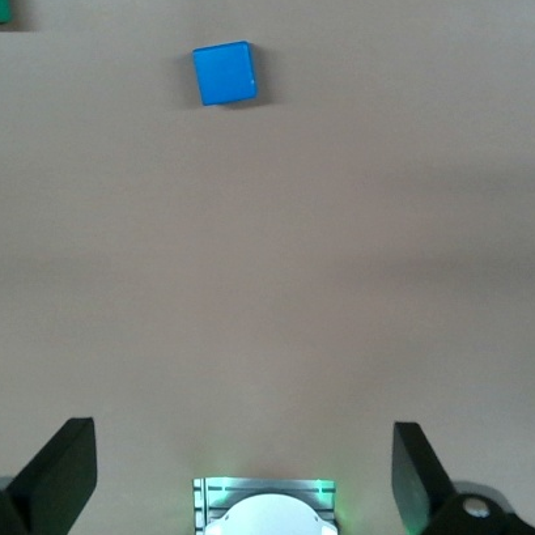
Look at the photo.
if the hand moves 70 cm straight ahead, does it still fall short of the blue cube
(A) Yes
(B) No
B
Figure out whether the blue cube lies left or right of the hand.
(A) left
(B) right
A
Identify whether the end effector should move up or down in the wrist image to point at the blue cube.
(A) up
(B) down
A
